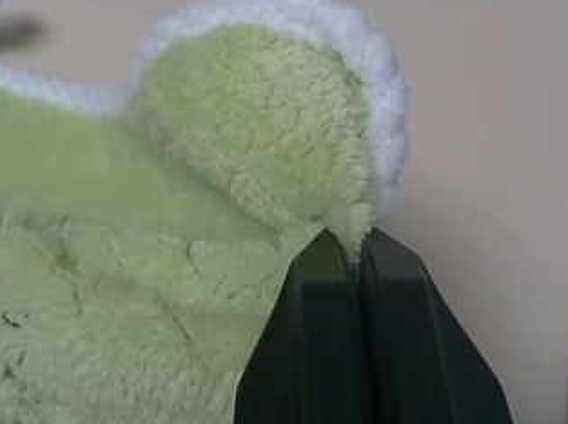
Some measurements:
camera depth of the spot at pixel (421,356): 91 mm
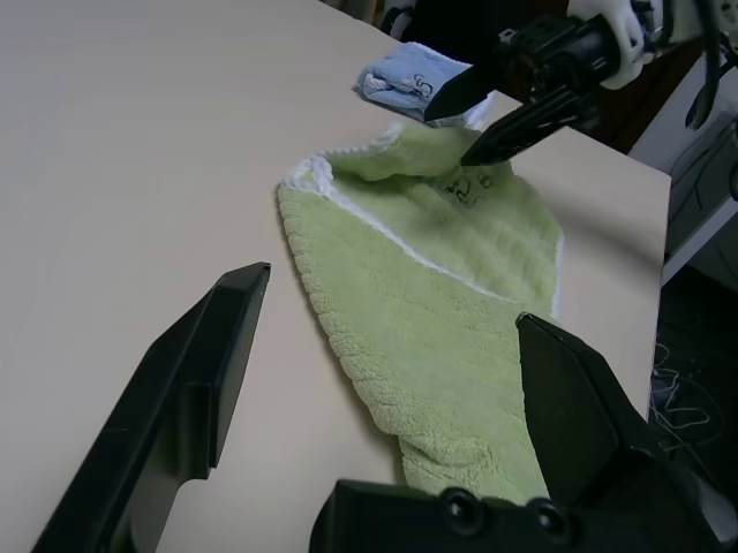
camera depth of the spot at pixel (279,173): 398 mm
